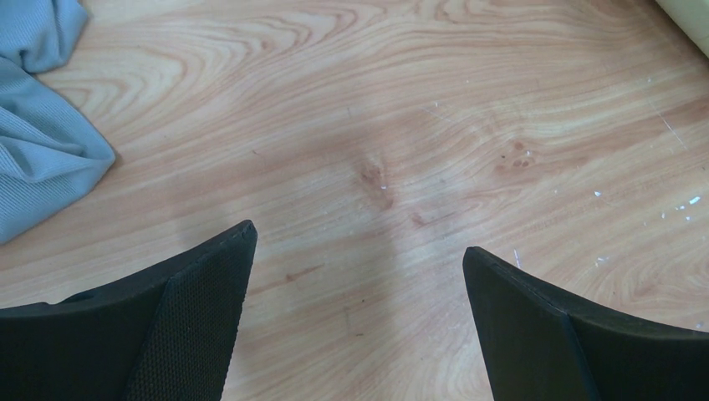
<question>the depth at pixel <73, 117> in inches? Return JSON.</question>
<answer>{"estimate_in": 6.9}</answer>
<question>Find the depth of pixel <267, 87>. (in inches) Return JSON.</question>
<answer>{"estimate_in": 7.8}</answer>
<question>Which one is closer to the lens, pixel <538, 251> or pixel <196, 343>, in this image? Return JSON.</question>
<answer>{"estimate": "pixel <196, 343>"}</answer>
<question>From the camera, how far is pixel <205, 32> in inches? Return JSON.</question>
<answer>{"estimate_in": 7.7}</answer>
